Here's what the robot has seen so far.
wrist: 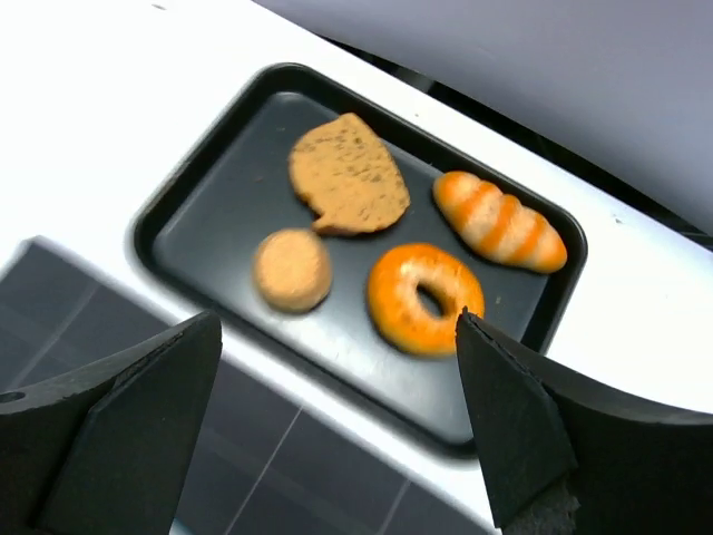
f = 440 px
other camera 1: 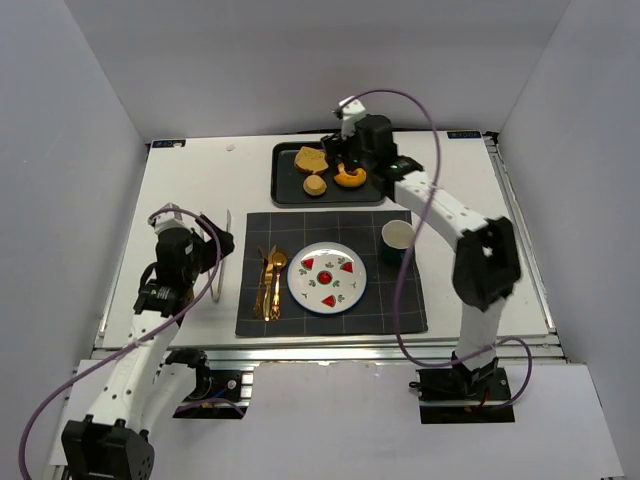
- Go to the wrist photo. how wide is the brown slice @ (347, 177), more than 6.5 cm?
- yes
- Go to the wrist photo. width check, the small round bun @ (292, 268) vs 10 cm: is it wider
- no
